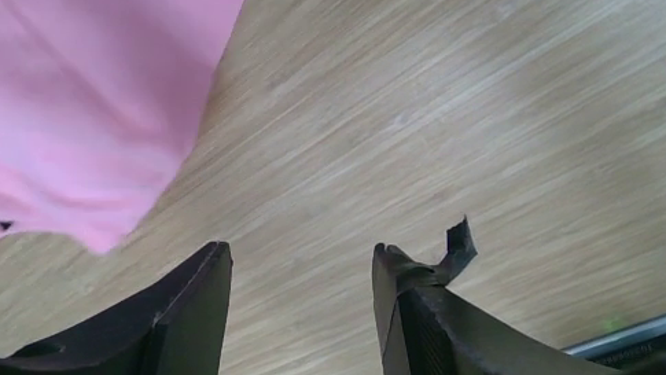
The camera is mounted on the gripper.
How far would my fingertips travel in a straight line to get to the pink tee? About 0.194 m.
